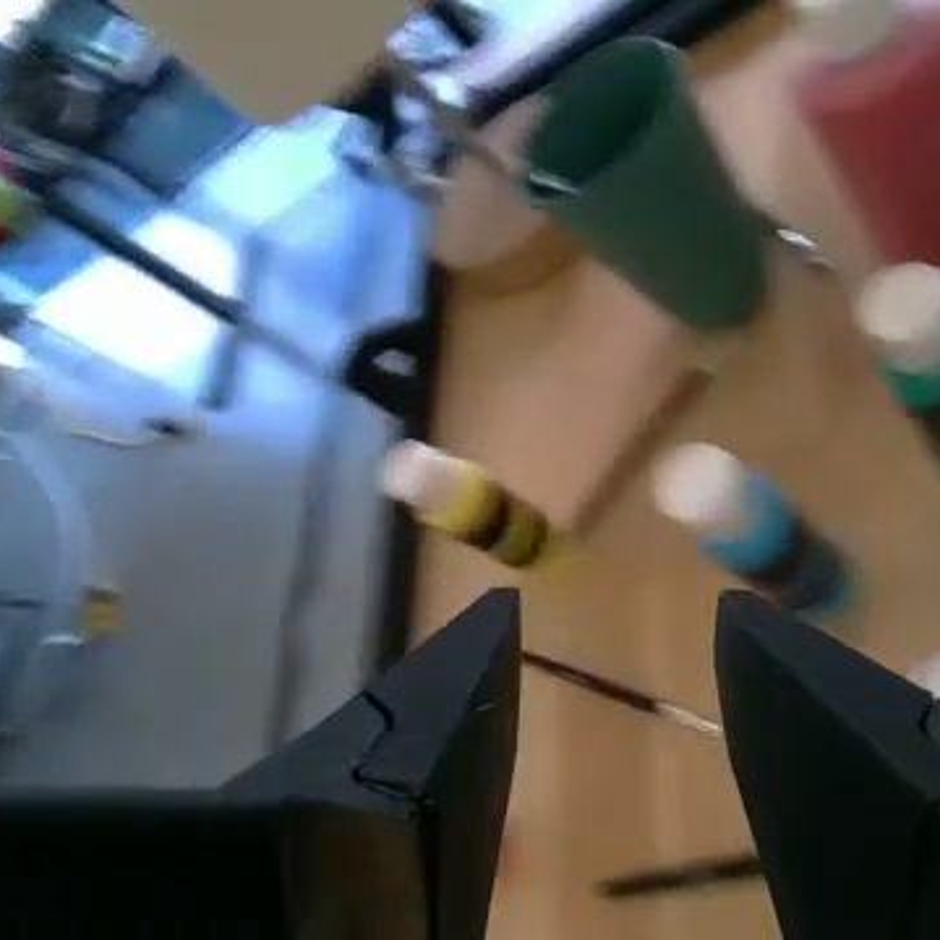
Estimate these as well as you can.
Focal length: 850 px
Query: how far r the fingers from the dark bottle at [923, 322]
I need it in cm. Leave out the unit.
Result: 18.2
